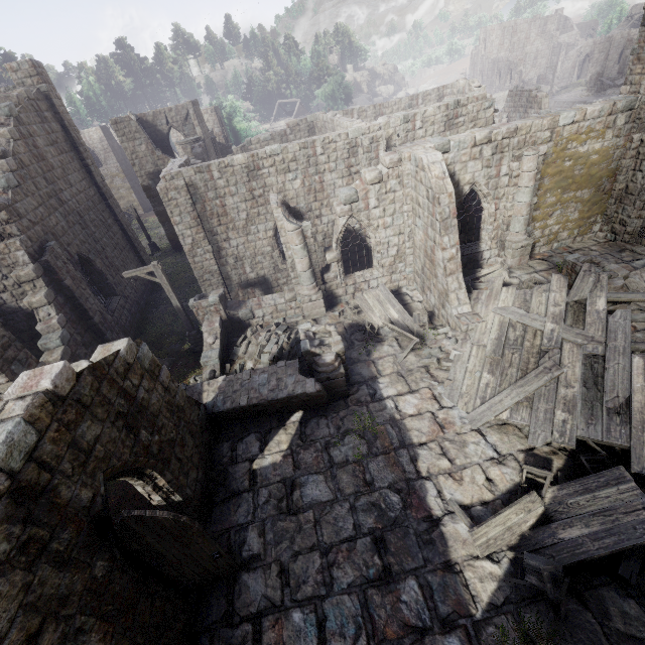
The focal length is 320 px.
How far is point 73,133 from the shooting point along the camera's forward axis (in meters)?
18.3

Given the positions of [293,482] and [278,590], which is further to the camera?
[293,482]

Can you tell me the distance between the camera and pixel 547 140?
516 inches

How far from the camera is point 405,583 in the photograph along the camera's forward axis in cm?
693

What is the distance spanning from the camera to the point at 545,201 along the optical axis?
14.6 meters

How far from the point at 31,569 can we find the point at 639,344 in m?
13.4

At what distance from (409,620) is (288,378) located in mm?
6453

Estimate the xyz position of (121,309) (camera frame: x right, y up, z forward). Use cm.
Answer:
(-1129, 71, 1811)

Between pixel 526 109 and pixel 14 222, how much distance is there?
125 ft

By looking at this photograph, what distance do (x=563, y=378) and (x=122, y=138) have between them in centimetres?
3127

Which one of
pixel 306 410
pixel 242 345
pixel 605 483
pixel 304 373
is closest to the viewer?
pixel 605 483

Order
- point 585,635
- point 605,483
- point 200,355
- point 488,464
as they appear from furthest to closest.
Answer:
1. point 200,355
2. point 488,464
3. point 605,483
4. point 585,635

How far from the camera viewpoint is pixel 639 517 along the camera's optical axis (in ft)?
20.9

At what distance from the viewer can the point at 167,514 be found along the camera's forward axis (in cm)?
574

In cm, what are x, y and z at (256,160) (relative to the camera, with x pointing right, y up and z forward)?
(-310, 759, 1514)

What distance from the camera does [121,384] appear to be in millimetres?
6773

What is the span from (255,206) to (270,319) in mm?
5797

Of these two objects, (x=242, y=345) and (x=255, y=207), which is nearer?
(x=242, y=345)

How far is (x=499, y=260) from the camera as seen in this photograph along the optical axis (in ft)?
51.7

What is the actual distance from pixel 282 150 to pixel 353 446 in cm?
1327

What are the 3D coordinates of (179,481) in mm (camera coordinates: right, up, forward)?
(-3569, -3972, 8070)

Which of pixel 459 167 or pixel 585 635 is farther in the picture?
pixel 459 167

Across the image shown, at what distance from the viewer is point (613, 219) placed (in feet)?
51.0
